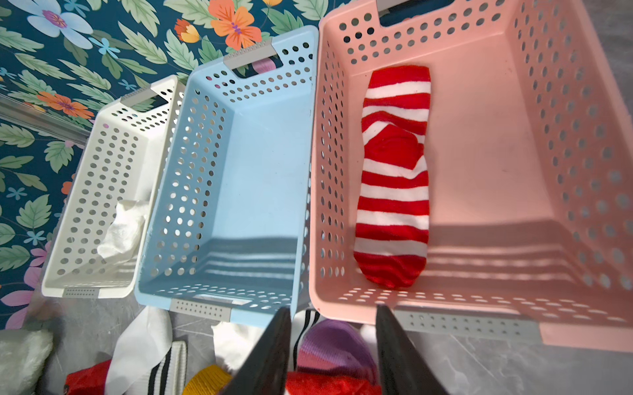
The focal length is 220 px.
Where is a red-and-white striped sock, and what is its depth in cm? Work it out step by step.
Position in the image: (392, 220)
Edges: (362, 174), (428, 178)
Size in pixels = sqrt((428 - 362)^2 + (178 - 174)^2) = 66 px
Physical size: about 7.1 cm
Depth = focal length * physical size / size in pixels = 220 * 7.1 / 66 = 23.7 cm
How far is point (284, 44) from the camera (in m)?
0.274
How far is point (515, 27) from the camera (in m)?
0.238
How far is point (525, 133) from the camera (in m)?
0.222
